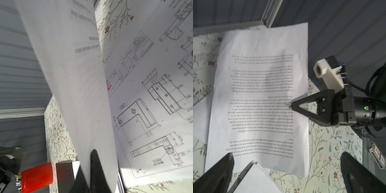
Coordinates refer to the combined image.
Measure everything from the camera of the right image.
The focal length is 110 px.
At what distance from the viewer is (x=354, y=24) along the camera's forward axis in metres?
0.40

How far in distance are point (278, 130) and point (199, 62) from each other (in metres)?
0.25

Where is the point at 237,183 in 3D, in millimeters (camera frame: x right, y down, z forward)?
(-102, 160, 209)

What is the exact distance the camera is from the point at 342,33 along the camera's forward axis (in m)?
0.42

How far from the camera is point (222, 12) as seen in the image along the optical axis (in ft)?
1.14

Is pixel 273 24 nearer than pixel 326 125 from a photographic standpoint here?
No

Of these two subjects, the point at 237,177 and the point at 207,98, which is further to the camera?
the point at 207,98

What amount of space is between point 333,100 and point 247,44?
0.757 ft

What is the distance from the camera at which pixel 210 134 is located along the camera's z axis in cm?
21.5

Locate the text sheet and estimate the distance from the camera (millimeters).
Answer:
(263, 93), 242 millimeters

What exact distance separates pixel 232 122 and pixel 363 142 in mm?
607

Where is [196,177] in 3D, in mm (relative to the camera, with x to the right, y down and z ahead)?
(-159, 130, 181)

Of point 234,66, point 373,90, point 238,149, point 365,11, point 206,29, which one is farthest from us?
point 365,11

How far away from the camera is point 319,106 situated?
23.2 centimetres

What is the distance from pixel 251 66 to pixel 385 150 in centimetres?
78.4

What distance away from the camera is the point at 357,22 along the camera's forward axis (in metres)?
0.39

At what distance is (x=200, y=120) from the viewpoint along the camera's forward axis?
0.22 meters

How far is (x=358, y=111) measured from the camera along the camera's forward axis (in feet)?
0.68
